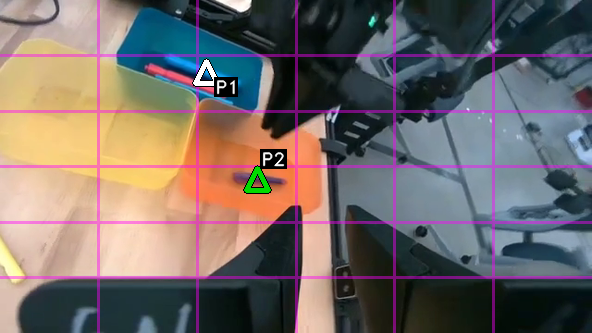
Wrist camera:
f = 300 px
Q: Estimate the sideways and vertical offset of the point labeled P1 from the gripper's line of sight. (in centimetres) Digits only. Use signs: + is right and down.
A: (-15.9, -3.8)
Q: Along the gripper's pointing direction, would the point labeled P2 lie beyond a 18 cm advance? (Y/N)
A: Y
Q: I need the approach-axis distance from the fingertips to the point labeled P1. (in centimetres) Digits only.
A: 40.3
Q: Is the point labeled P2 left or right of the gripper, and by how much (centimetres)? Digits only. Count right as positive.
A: -7.2
